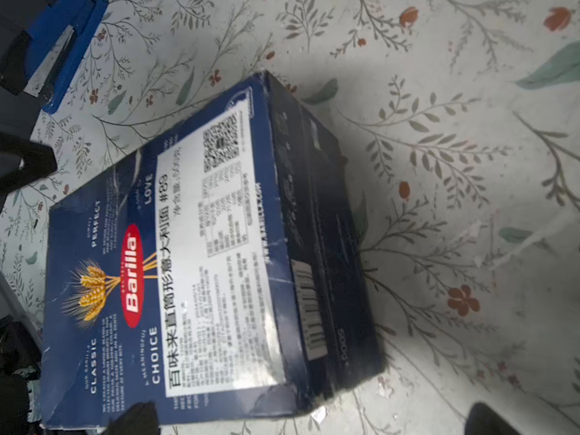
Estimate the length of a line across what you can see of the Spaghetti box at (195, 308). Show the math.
Real span ≈ 13.7 cm
Edge pixels: (161, 135), (218, 419)
Span in pixels = √((218 − 161)² + (419 − 135)²) = 290 px
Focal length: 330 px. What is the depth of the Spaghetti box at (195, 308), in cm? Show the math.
Depth = focal length × real span ÷ span in pixels = 330 × 13.7 ÷ 290 = 15.6 cm
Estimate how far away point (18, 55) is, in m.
0.373
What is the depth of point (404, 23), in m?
0.202
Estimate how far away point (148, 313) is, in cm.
16.1
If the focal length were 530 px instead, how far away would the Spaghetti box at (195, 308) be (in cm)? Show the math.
Depth = focal length × real span ÷ span in pixels = 530 × 13.7 ÷ 290 = 25.0 cm
